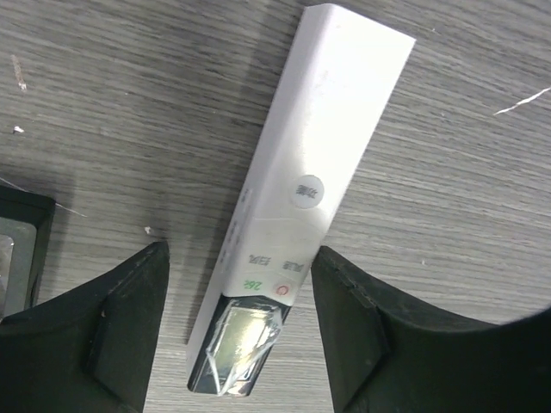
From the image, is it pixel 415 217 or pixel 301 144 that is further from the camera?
pixel 415 217

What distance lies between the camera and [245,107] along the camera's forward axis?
132 millimetres

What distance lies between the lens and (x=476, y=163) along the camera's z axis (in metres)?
0.17

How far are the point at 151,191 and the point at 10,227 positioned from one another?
0.05m

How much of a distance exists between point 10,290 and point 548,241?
0.24 meters

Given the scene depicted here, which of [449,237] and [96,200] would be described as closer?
[96,200]

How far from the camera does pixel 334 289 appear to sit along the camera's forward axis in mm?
115

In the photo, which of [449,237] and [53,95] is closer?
[53,95]

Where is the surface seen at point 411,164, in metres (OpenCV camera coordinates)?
(0.056, -0.017, 0.159)

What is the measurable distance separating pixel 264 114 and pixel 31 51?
7.7 centimetres

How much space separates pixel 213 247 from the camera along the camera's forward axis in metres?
0.15

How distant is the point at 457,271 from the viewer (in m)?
0.19

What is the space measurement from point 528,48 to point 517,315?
0.15 meters

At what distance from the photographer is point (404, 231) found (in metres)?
0.17

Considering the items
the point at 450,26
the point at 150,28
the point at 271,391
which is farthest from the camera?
the point at 271,391

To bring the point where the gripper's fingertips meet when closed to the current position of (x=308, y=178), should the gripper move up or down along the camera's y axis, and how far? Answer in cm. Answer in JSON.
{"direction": "up", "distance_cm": 2.8}

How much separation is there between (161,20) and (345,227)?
0.11 m

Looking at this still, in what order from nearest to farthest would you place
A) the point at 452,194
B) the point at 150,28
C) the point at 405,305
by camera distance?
the point at 405,305 < the point at 150,28 < the point at 452,194

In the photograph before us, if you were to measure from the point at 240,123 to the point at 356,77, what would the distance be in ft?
0.14

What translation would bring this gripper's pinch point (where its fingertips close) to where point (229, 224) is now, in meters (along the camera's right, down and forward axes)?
(-0.003, -0.012, 0.001)

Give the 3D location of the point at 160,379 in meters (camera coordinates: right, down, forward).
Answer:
(-0.057, 0.085, 0.178)

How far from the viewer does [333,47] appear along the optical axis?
107 millimetres

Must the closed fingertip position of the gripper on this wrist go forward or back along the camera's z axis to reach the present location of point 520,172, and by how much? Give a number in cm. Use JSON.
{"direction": "forward", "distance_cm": 2.6}

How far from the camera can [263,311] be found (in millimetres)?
139

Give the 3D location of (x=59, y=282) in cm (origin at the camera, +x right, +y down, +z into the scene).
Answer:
(-8.7, 3.1, 14.2)

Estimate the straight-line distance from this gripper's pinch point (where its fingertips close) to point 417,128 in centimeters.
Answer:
8.7

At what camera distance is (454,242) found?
18.3 centimetres
